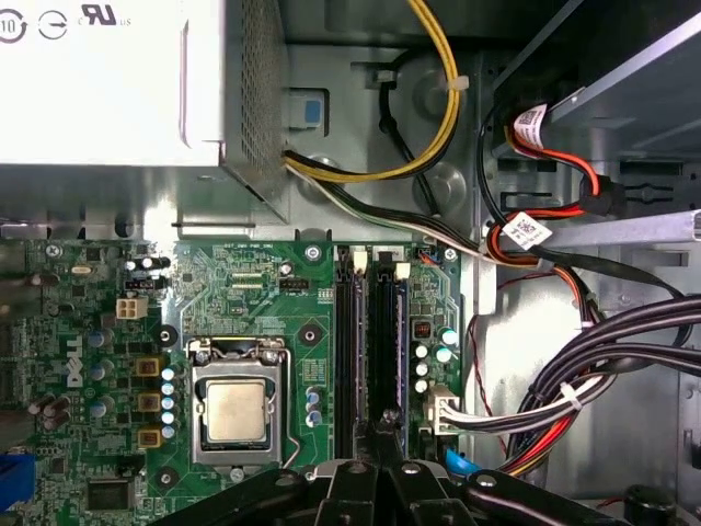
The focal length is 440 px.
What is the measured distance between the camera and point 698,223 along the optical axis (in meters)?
0.10

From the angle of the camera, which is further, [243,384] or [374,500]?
[243,384]

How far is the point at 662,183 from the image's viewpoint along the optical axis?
0.24 m

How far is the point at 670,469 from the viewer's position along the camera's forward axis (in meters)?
0.26

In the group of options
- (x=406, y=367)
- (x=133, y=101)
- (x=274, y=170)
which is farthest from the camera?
(x=406, y=367)

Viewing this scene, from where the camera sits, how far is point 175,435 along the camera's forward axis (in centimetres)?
22.6

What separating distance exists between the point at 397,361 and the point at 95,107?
17.0 cm

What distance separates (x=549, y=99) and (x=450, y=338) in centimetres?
12.0

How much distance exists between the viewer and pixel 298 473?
10.2cm

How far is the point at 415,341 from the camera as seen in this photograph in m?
0.23

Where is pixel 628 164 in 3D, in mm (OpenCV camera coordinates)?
(158, -59, 243)

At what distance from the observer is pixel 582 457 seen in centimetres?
25.7

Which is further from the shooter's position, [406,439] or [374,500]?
[406,439]

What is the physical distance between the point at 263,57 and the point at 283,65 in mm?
63

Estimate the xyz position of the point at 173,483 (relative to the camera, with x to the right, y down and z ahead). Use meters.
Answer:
(-0.092, 0.113, 0.226)

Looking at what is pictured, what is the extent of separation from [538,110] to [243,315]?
16.7 cm

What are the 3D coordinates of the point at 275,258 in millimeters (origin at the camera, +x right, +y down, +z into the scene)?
(-39, -6, 228)

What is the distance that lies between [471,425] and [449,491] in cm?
10.6

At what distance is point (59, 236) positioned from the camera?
8.91 inches

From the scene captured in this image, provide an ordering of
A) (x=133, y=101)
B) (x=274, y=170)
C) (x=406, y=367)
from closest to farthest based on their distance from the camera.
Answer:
(x=133, y=101) → (x=274, y=170) → (x=406, y=367)

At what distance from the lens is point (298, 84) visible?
23.7 centimetres

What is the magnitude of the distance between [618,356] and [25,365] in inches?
11.05

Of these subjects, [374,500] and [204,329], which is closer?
[374,500]
